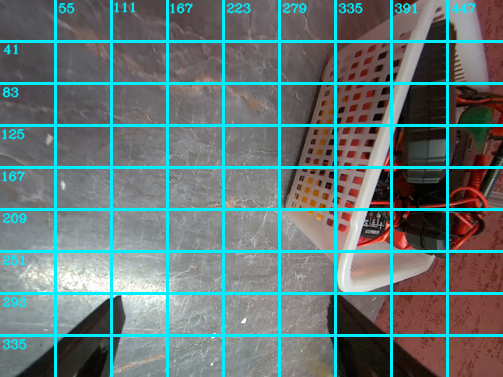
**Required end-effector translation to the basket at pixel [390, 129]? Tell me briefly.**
That's 0.125 m right, 0.052 m up and 0.099 m forward.

